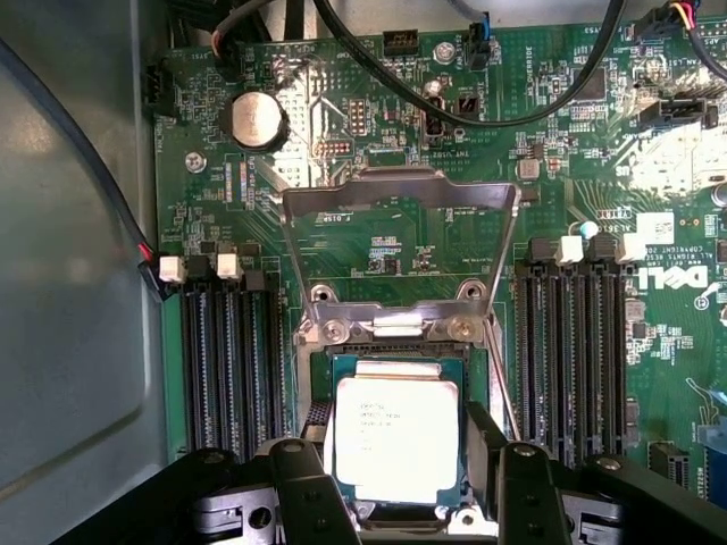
(1) What's the range from the camera to the point at 701,282, in cm? No need to be exact. Format: JSON
Solution: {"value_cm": 16}
(2) Is the point at 695,340 in excess of 40 centimeters from the lens? Format: JSON
Solution: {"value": false}
(3) How far from the cpu @ 394,433 is the open socket @ 391,350, in cm? No need to be exact. Format: JSON
Solution: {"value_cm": 3}
(4) Q: distance between the point at 439,370 and the point at 351,168, in cm? No need to be exact. Format: JSON
Solution: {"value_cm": 8}
(5) Need depth of the cpu @ 394,433 from the camera. Answer in cm. No need to be exact. Format: JSON
Solution: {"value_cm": 14}
(6) distance from the point at 46,242 to the point at 695,340, in cm? No need to be exact. Format: JSON
Solution: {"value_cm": 21}
(7) how far apart the point at 328,69 and the point at 459,220
Answer in cm. No need to be exact. Format: JSON
Solution: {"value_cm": 7}
(8) Is the point at 459,220 set back farther from the camera than the point at 46,242? Format: JSON
Solution: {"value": true}
